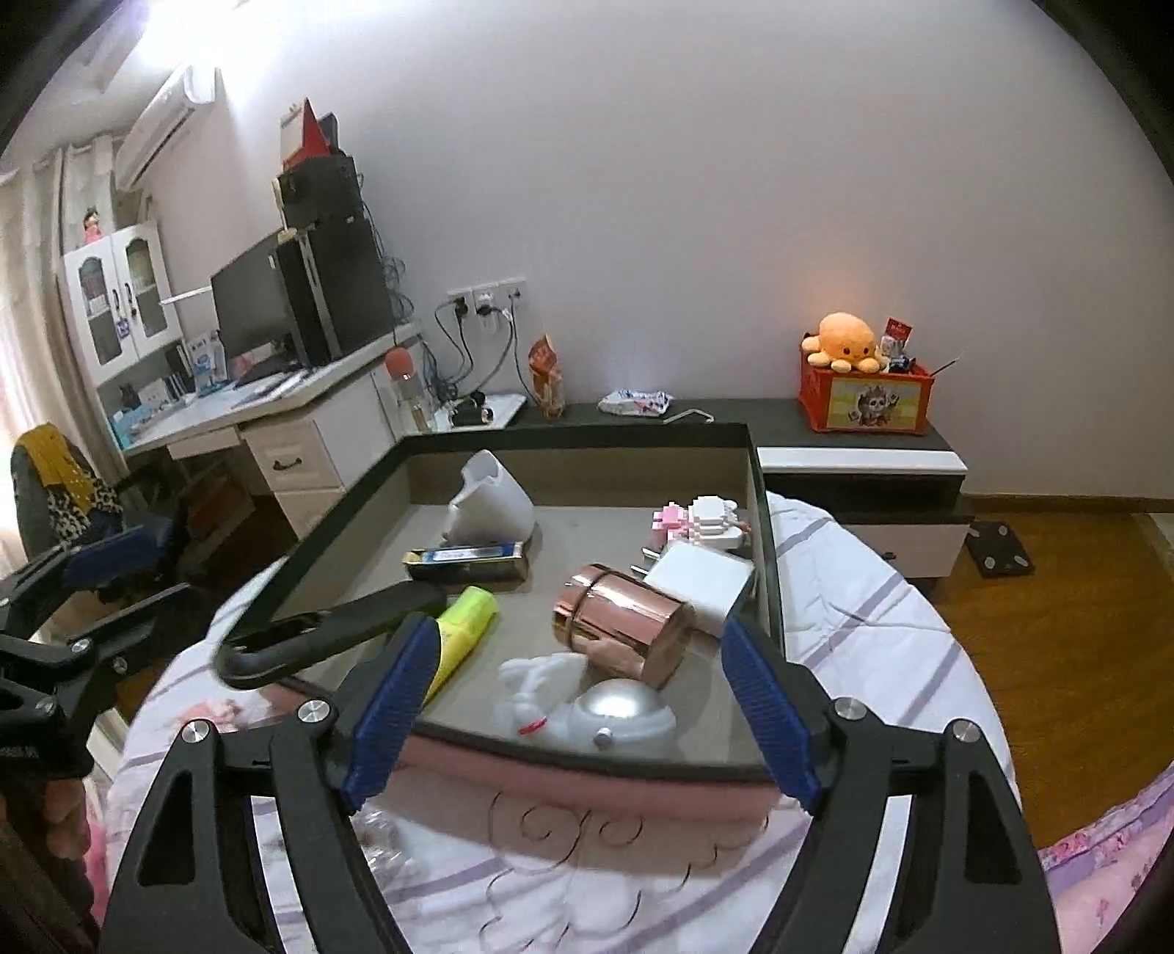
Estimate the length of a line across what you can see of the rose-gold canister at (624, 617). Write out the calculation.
Real size ~ 4.2 cm
Opposite edges: (600, 667), (642, 582)
Apparent size = sqrt((642 - 600)**2 + (667 - 582)**2) = 95 px
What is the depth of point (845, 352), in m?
0.84
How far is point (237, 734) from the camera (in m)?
0.06
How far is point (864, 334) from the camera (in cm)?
81.1
